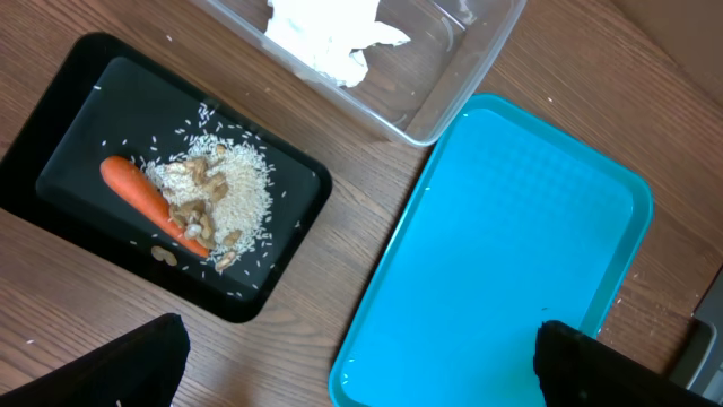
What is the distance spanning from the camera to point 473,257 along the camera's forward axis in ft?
1.476

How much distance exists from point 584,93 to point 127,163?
533mm

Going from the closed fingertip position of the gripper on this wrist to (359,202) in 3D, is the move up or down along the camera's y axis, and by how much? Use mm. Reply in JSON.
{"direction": "up", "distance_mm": 36}

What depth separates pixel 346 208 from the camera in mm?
420

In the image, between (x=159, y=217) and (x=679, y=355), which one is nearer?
(x=159, y=217)

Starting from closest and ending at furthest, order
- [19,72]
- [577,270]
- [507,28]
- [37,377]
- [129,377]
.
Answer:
[129,377], [507,28], [19,72], [37,377], [577,270]

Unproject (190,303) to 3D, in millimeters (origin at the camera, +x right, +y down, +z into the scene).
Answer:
(-190, 108, 400)

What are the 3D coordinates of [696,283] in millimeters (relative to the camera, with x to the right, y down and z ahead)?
(467, 110, 510)

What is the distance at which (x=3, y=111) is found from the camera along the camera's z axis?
1.169 ft

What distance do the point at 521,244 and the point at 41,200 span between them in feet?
1.757

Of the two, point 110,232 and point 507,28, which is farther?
point 110,232

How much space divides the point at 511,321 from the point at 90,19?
1.894 feet

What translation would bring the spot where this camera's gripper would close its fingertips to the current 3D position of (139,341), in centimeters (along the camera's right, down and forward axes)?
(-4.6, -0.5, -2.0)

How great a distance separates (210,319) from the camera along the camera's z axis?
0.406m

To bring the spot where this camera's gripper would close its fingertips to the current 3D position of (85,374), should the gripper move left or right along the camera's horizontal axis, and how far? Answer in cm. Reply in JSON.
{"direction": "left", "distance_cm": 4.7}

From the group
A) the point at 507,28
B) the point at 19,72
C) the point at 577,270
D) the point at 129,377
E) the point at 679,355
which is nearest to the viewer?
the point at 129,377

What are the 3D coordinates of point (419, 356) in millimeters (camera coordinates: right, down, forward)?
(68, 186, 448)

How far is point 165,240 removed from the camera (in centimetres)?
38.7

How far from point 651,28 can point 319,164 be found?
17.94 inches

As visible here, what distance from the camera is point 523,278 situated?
46.3cm

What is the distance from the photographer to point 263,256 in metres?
0.407

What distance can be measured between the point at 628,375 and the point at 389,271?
37.2 cm

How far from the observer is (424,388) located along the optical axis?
453 mm

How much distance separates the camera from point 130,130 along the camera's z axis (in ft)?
1.226

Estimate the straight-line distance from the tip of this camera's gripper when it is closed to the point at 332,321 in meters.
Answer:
0.351

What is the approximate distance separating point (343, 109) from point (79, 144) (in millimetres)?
273
